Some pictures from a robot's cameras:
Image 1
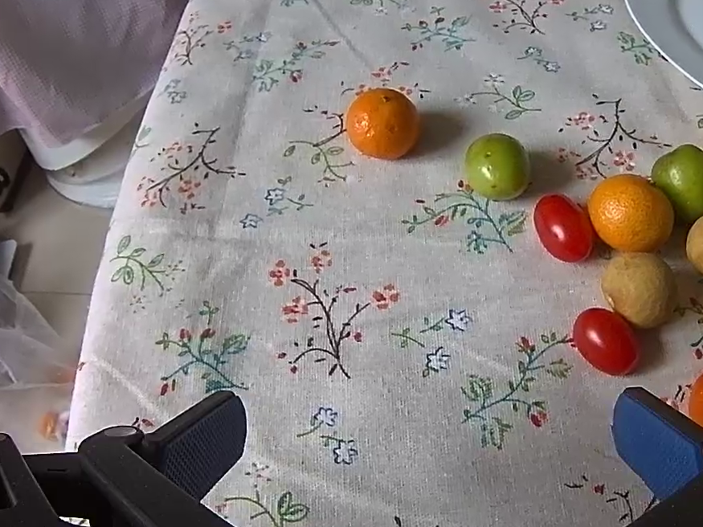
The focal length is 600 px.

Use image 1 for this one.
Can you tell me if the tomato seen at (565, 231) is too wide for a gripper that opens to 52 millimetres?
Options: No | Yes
No
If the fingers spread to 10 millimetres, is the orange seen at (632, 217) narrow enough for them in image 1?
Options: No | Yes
No
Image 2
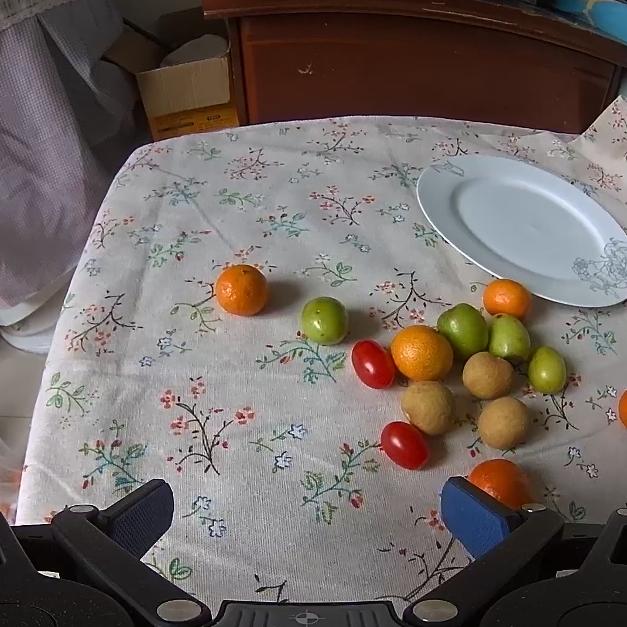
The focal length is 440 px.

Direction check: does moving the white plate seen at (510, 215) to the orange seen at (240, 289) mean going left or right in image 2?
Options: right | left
left
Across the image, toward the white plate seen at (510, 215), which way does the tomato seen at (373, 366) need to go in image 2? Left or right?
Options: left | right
right
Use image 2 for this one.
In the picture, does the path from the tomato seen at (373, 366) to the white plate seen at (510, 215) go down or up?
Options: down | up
up
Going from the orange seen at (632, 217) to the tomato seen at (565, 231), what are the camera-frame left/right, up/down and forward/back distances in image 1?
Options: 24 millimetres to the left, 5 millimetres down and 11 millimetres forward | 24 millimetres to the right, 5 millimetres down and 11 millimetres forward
24 millimetres to the left, 5 millimetres down and 11 millimetres forward
